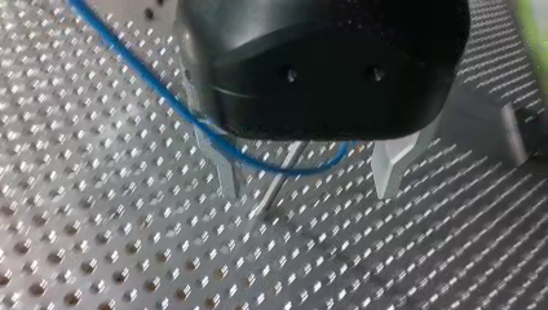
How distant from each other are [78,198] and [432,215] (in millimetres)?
295

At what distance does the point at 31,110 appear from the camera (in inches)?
11.55

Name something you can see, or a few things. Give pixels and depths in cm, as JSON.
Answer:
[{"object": "slim metal post", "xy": [281, 178], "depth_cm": 28.0}]

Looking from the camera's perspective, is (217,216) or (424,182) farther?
(424,182)

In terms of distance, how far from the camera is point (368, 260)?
31.4cm

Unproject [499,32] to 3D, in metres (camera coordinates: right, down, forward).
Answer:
(0.367, -0.216, 0.652)

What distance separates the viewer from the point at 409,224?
34.9 centimetres

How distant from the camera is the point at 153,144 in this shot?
31.1cm

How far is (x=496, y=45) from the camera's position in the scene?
620mm

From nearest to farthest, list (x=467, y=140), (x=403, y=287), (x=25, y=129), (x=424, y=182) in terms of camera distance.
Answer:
(x=25, y=129) → (x=403, y=287) → (x=424, y=182) → (x=467, y=140)

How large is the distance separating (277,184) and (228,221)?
0.157 feet

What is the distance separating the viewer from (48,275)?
0.769ft

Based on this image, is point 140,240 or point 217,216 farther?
point 217,216

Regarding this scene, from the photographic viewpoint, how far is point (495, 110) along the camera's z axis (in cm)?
50.7

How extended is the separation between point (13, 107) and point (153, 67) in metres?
0.115

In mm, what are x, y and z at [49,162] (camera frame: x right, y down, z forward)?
(-158, -1, 275)

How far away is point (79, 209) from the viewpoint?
0.262 metres

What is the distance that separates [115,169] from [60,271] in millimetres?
80
